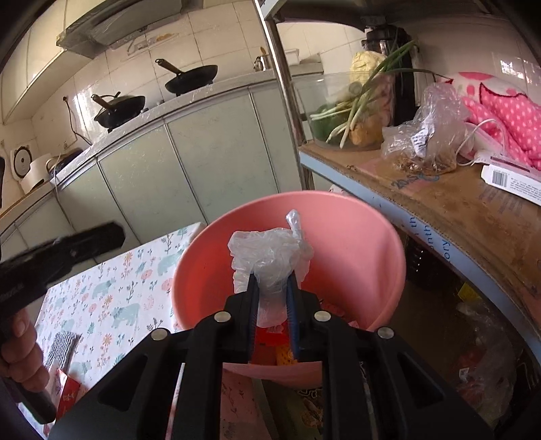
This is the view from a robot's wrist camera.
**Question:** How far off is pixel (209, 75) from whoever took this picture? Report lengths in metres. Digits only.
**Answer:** 0.882

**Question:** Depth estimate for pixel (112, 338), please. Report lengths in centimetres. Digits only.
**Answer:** 18.1

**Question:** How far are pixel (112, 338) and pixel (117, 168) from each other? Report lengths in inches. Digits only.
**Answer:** 34.4

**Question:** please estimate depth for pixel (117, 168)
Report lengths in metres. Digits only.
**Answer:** 0.757

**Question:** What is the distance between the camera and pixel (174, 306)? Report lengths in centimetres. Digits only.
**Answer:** 15.7

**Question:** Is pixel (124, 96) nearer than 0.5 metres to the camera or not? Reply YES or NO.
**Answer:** NO

